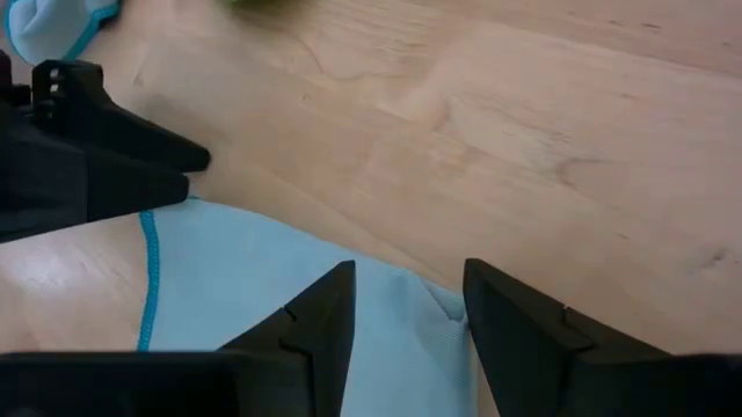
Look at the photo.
The approach-axis offset between the TCP and the light blue microfiber towel @ 235,262 is 7.0 cm.
Horizontally, the light blue microfiber towel @ 235,262 is offset from the gripper to the left.
